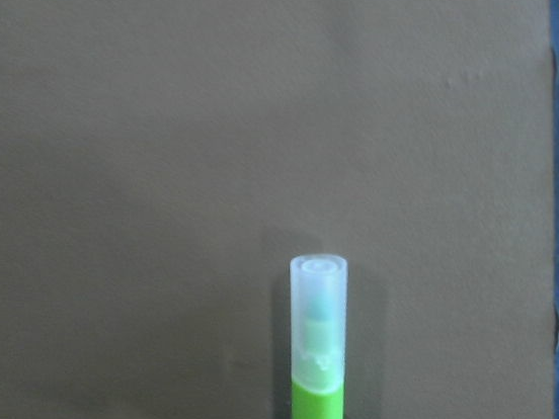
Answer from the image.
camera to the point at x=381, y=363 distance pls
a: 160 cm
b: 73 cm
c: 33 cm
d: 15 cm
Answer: d
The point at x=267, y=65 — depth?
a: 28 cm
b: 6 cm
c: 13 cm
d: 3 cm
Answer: c
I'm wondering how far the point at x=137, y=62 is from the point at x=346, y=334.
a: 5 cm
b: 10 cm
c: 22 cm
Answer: b
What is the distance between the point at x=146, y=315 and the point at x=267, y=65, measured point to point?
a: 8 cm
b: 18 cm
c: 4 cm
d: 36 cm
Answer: a
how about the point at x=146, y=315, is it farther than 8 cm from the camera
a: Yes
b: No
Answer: a
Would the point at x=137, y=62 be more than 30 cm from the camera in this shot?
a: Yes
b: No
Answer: b
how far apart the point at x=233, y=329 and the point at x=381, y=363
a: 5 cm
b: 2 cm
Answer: a
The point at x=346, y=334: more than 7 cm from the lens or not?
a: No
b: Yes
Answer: b
